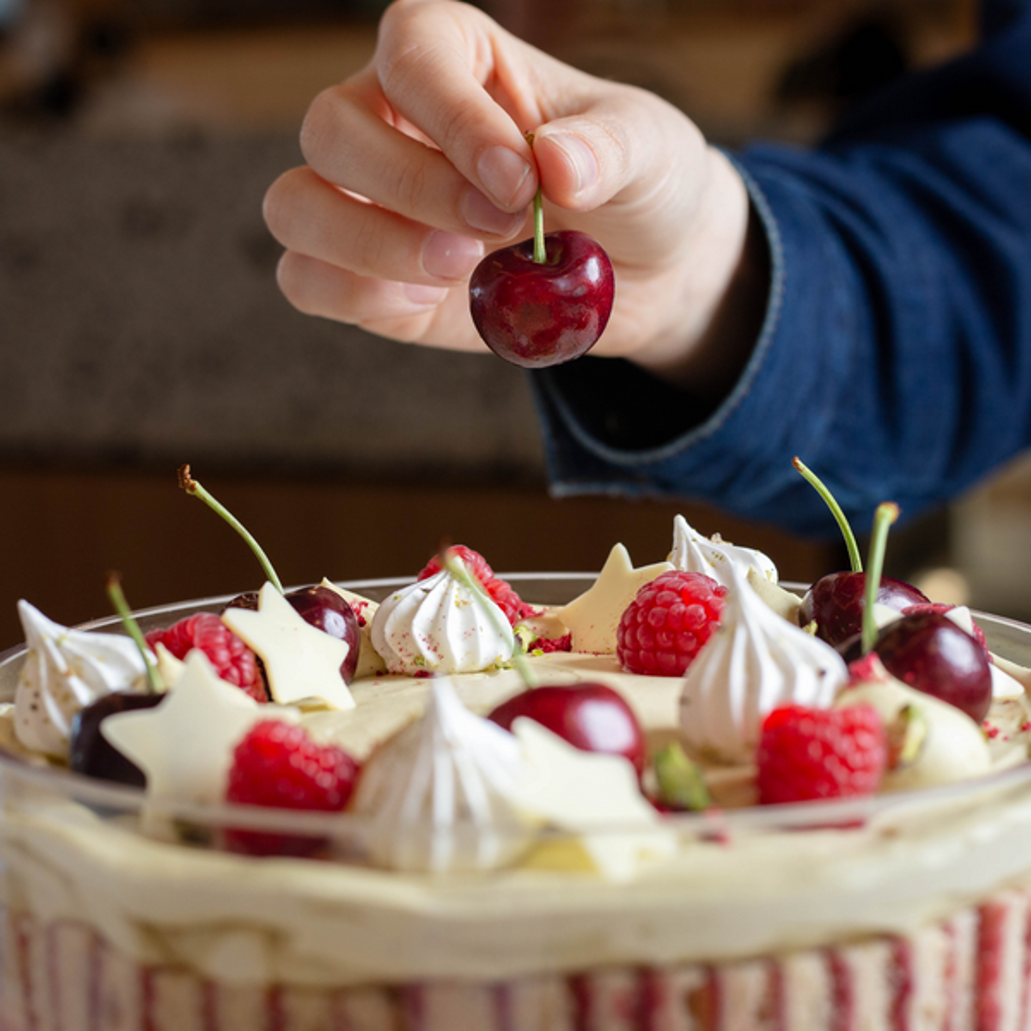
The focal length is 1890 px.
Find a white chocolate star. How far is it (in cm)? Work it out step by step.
Pixel: (189, 734)
Endpoints: (140, 767), (246, 695)
Size in pixels = sqrt((246 - 140)^2 + (767 - 695)^2) = 128 px
Real size ≈ 2.1 cm
Distance from the camera = focal length * real size / size in pixels = 1890 * 2.1 / 128 = 31.0 cm
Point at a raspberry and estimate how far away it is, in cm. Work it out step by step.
Pixel: (286, 782)
Endpoints: (241, 851), (313, 741)
Size in pixels = sqrt((313 - 241)^2 + (851 - 741)^2) = 131 px
Real size ≈ 2.1 cm
Distance from the camera = focal length * real size / size in pixels = 1890 * 2.1 / 131 = 30.3 cm
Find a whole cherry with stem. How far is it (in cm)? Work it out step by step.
Pixel: (543, 296)
Endpoints: (502, 356), (583, 232)
Size in pixels = sqrt((583 - 502)^2 + (356 - 232)^2) = 148 px
Real size ≈ 3.0 cm
Distance from the camera = focal length * real size / size in pixels = 1890 * 3.0 / 148 = 38.3 cm
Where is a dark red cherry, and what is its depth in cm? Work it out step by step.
Pixel: (581, 719)
Endpoints: (504, 701), (643, 736)
Size in pixels = sqrt((643 - 504)^2 + (736 - 701)^2) = 143 px
Real size ≈ 2.4 cm
Distance from the camera = focal length * real size / size in pixels = 1890 * 2.4 / 143 = 31.7 cm
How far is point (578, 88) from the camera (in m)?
0.46
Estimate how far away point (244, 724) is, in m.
0.32
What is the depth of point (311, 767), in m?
0.31
